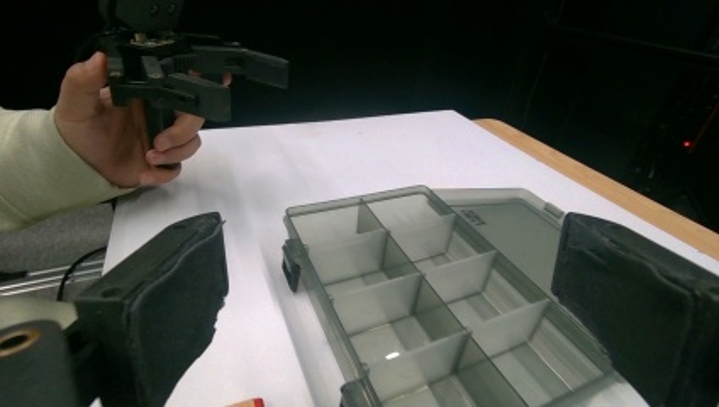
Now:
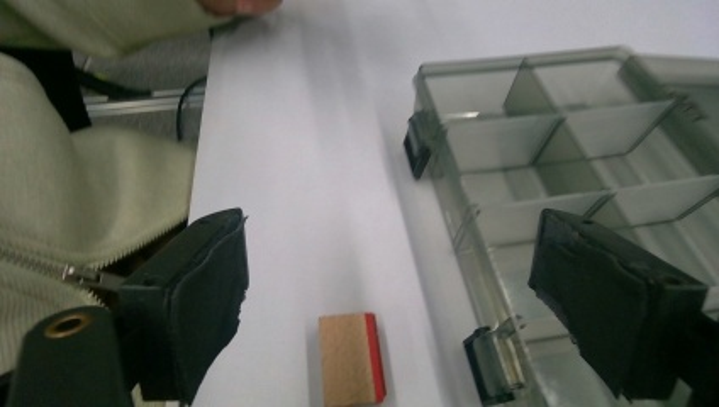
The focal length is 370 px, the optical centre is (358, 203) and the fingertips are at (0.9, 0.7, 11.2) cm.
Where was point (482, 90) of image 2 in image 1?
[337, 222]
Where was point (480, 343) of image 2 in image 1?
[346, 397]
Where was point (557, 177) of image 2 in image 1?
[396, 273]
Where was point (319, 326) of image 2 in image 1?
out of view
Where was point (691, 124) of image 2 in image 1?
[469, 226]
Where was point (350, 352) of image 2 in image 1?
out of view
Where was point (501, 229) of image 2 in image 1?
[355, 314]
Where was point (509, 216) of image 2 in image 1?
[358, 300]
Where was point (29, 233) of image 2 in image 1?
out of view
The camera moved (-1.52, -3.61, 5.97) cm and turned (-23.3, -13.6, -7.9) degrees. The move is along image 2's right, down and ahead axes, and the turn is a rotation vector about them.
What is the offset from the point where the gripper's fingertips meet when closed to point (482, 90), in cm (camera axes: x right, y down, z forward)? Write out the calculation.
Match in image 1: (337, 222)
Lens distortion: small
With the camera's turn undone = (337, 222) rotated by (23.3, 13.6, 7.9) degrees = (437, 68)
Parallax in x = 437 - 482 = -45 px
Pixels from centre = 437 - 358 = 79 px
Depth = (focal length * move right - pixels from centre * move ahead) / parallax = (370 * (-1.52) - 79 * 5.97) / (-45) = (-562.4 - 471.63) / (-45) = -1034.03 / (-45) = 23.0 cm
Right of the camera = (x - centre x) * depth / focal length = (482 - 358) * 23.0 / 370 = 7.7 cm
Down from the camera = (y - centre y) * depth / focal length = (90 - 203) * 23.0 / 370 = -7.0 cm
From the fingertips = (right, down, depth) - fingertips = (7.7, -7.0, 23.0) - (0.9, 0.7, 11.2) = (6.8, -7.7, 11.8) cm
If I closed now, would that point be between the fingertips? no
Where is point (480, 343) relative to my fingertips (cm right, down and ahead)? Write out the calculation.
Match in image 1: (346, 397)
Lens distortion: small
With the camera's turn undone = (346, 397) rotated by (23.3, 13.6, 7.9) degrees = (418, 235)
Parallax in y = 235 - 343 = -108 px
Pixels from centre = 235 - 203 = 32 px
Depth = (focal length * move down - pixels from centre * move ahead) / parallax = (370 * (-3.61) - 32 * 5.97) / (-108) = (-1335.7 - 191.04) / (-108) = -1526.74 / (-108) = 14.1 cm
Right of the camera = (x - centre x) * depth / focal length = (480 - 358) * 14.1 / 370 = 4.6 cm
Down from the camera = (y - centre y) * depth / focal length = (343 - 203) * 14.1 / 370 = 5.3 cm
From the fingertips = (right, down, depth) - fingertips = (4.6, 5.3, 14.1) - (0.9, 0.7, 11.2) = (3.7, 4.6, 2.9) cm
If I closed now, would that point be between the fingertips? no
